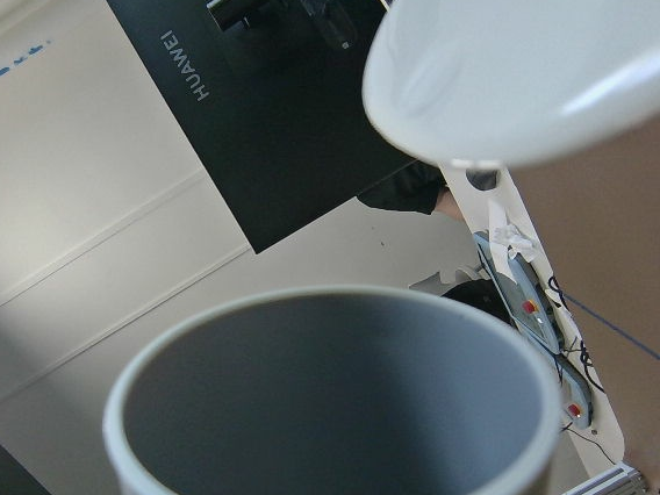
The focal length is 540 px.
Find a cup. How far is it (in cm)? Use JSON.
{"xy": [338, 413], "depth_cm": 14.1}
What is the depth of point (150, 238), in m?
2.708
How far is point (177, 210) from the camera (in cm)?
267.9
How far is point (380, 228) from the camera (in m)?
2.719
